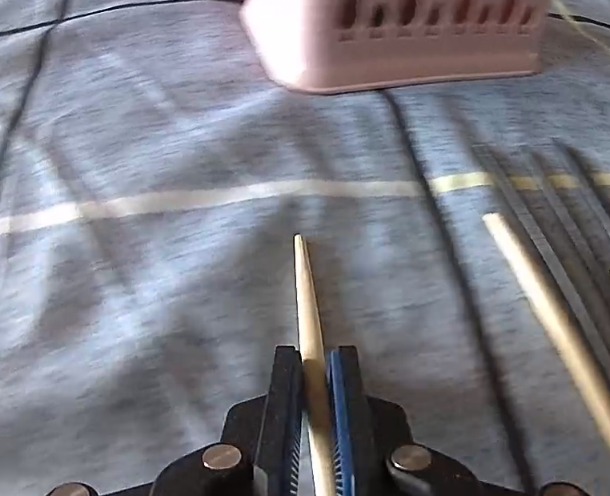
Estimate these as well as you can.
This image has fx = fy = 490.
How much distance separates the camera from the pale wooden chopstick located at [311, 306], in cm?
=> About 13.8 centimetres from the camera.
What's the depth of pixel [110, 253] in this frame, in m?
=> Maybe 0.147 metres.
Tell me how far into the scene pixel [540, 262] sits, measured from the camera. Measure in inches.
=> About 6.1 inches from the camera.
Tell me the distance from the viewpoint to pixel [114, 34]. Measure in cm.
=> 22.6 centimetres or so.
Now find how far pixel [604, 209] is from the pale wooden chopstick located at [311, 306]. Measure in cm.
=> Estimated: 12.9 centimetres.
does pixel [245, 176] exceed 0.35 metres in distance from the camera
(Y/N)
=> N
